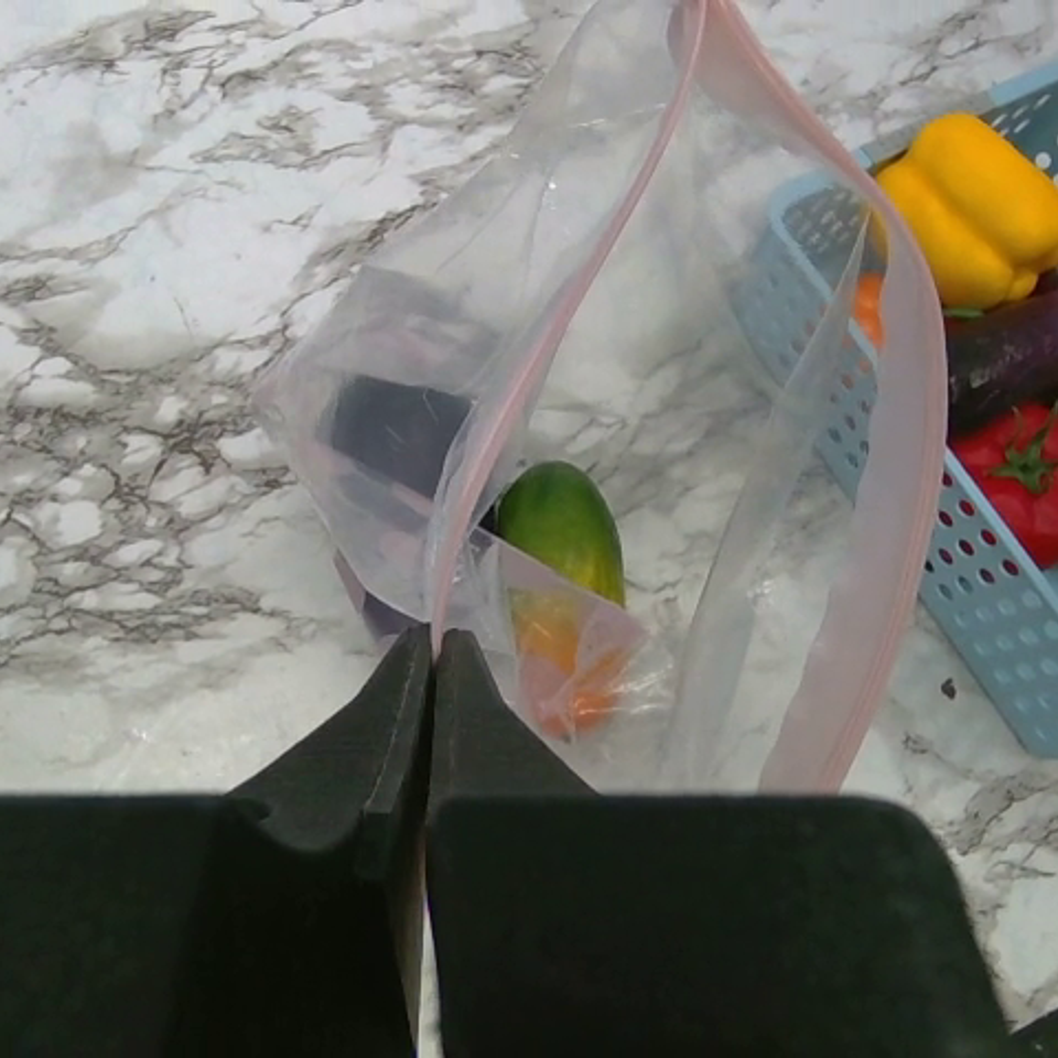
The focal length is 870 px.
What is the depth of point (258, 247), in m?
0.45
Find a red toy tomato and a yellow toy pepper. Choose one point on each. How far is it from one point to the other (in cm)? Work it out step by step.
Red toy tomato: pixel (1028, 461), depth ≈ 37.5 cm
Yellow toy pepper: pixel (992, 221), depth ≈ 37.1 cm
Difference across the image ≈ 10.6 cm
Depth difference = 37.5 − 37.1 = 0.4 cm
Distance = √(difference across the image² + depth difference²) = √(10.6² + 0.4²) = 10.6 cm
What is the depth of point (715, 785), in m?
0.39
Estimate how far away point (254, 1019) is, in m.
0.04
